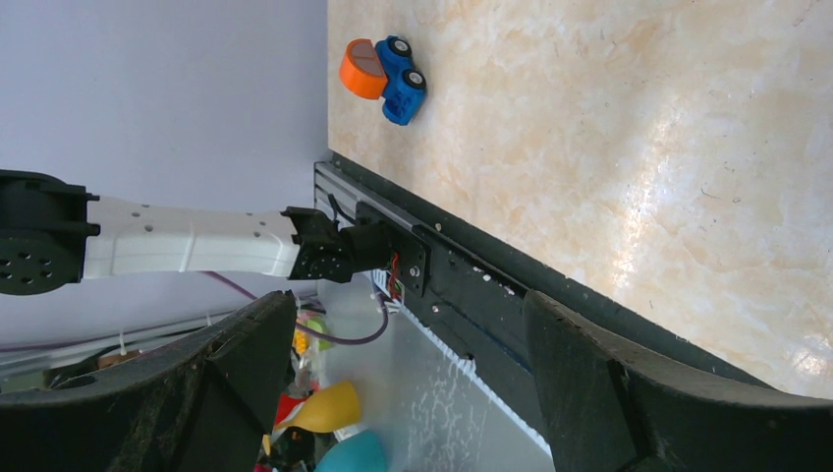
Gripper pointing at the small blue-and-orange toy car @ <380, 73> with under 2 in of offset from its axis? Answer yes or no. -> no
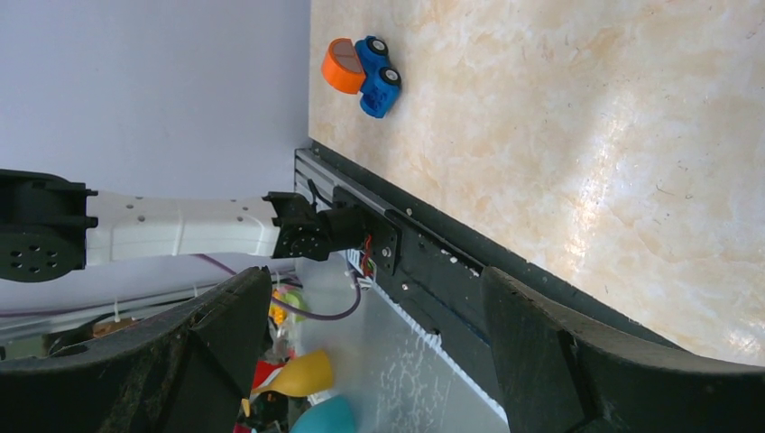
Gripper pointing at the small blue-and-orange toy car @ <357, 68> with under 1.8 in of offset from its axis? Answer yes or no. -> no
